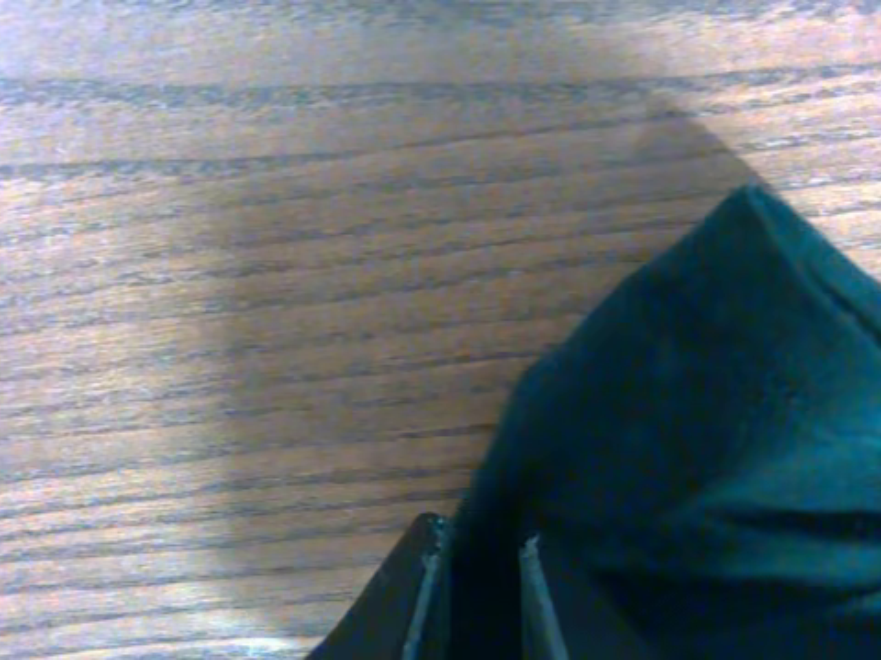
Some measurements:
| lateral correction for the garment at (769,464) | right |
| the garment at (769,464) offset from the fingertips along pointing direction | 0.5 inches |
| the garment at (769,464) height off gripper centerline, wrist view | 0.2 inches up |
